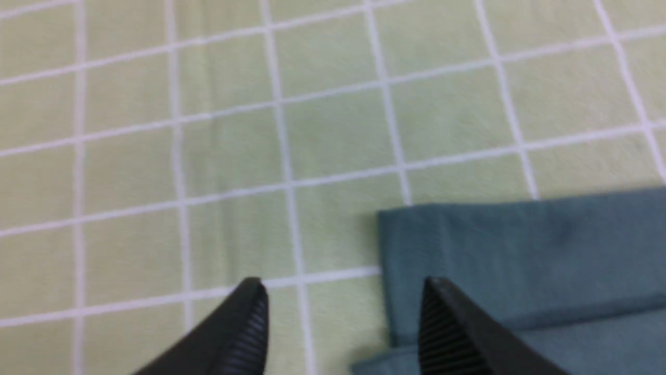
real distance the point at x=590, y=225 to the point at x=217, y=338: 15.4 cm
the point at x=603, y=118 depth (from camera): 18.6 cm
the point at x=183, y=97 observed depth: 21.3 cm
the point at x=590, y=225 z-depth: 18.1 cm
